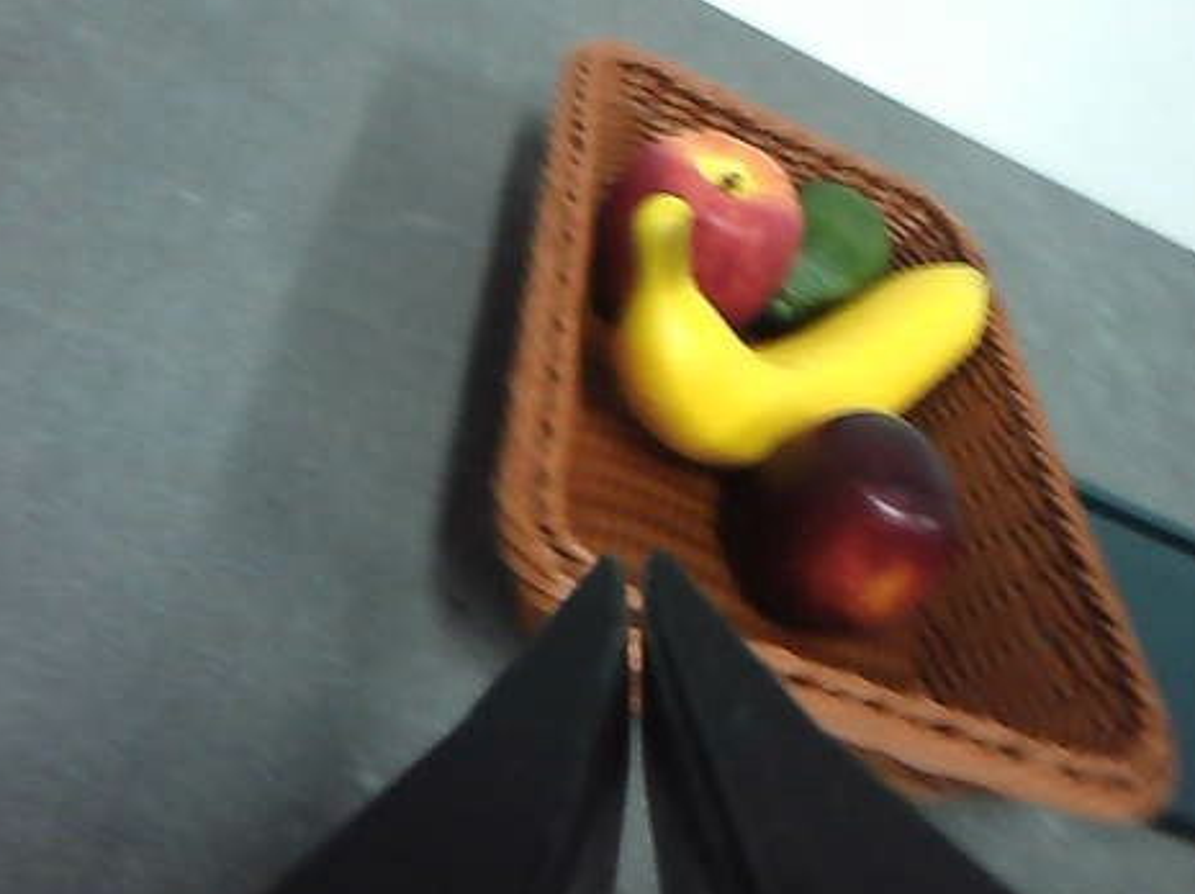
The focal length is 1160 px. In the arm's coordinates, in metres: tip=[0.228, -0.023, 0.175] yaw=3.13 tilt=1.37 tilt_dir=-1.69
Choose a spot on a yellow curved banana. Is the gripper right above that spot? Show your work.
Yellow curved banana: at (759, 384)
Going straight down, the gripper lands: below the image
Gap right in the image ~ 0.088 m
Gap up in the image ~ 0.197 m
Image right, in the arm's axes = (cos(yaw), sin(yaw)) = (cos(3.13), sin(3.13)) = (-1.000, 0.012)
Image up, in the arm's axes = (-sin(yaw), cos(yaw)) = (-0.012, -1.000)
Move = gap right * image right + gap up * image up = 0.088 * (-1.000, 0.012) + 0.197 * (-0.012, -1.000) = (-0.090, -0.196) m
New position = tip + move = (0.228, -0.023) + (-0.090, -0.196) = (0.138, -0.219) m
Distance to move = sqrt((-0.090)**2 + (-0.196)**2) = 0.216 m
Lined up (within 0.02 m)? 0.216 >= 0.02, so no
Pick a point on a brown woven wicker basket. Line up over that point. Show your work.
Brown woven wicker basket: at (566, 543)
Going straight down, the gripper lands: below the image
Gap right in the image ~ 0.026 m
Gap up in the image ~ 0.097 m
Image right, in the arm's axes = (cos(yaw), sin(yaw)) = (cos(3.13), sin(3.13)) = (-1.000, 0.012)
Image up, in the arm's axes = (-sin(yaw), cos(yaw)) = (-0.012, -1.000)
Move = gap right * image right + gap up * image up = 0.026 * (-1.000, 0.012) + 0.097 * (-0.012, -1.000) = (-0.027, -0.097) m
New position = tip + move = (0.228, -0.023) + (-0.027, -0.097) = (0.201, -0.120) m
Distance to move = sqrt((-0.027)**2 + (-0.097)**2) = 0.101 m
Lined up before the move (within 0.02 m)? 0.101 >= 0.02, so no
